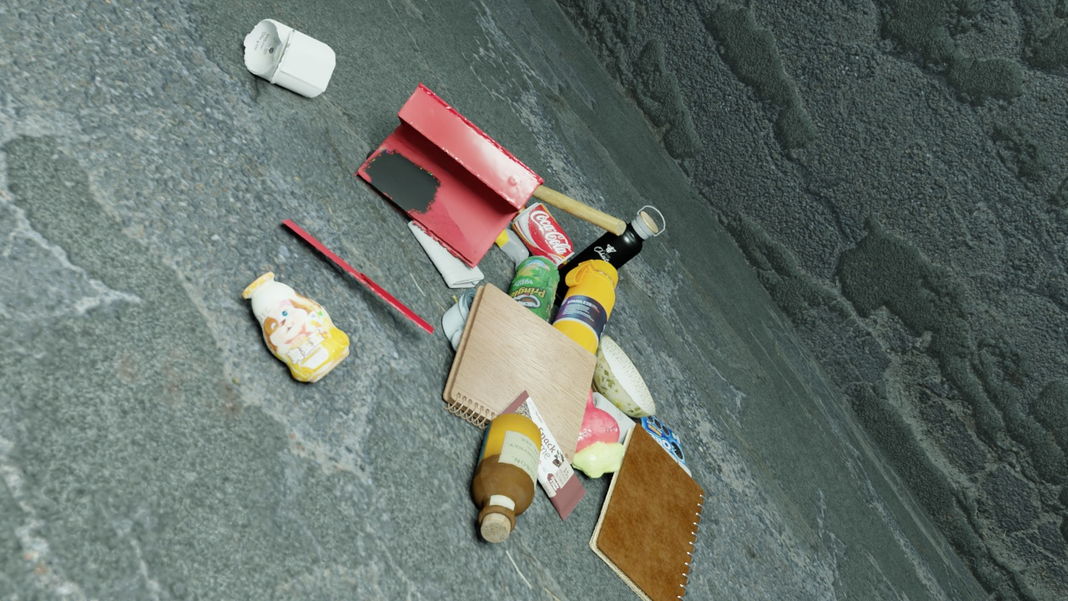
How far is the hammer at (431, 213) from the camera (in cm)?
119.4
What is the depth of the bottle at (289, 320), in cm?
72.6
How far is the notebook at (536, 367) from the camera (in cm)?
96.9
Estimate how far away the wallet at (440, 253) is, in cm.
109.1
